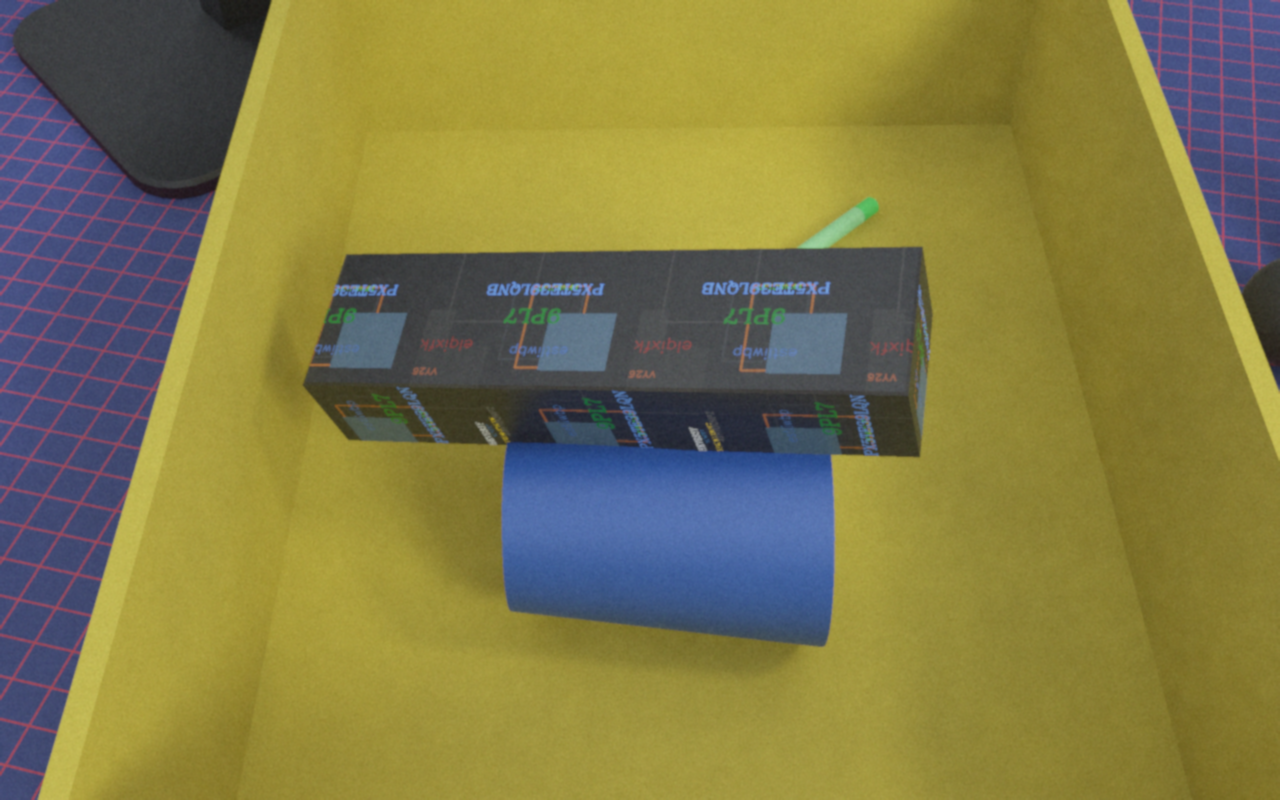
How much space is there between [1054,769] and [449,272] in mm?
239

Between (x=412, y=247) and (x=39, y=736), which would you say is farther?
(x=412, y=247)

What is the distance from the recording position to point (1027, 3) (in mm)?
608

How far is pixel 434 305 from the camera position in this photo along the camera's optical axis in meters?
0.446

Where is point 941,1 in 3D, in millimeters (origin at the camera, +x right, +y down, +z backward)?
(125, -165, -608)

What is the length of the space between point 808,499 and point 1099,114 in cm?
20.0

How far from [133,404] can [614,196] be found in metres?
0.213

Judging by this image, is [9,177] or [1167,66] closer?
[9,177]

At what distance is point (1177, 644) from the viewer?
17.73 inches

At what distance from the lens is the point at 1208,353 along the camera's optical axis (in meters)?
0.423

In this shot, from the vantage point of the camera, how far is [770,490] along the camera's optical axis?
0.427 m

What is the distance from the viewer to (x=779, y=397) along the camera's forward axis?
401 mm

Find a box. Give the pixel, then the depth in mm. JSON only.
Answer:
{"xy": [632, 349], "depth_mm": 419}

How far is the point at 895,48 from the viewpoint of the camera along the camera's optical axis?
2.050 feet

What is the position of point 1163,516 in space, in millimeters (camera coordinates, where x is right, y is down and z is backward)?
(164, 37, -462)

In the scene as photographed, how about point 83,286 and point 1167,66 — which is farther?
point 1167,66

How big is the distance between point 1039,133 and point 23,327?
1.370 feet

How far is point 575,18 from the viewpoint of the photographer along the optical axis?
0.614m
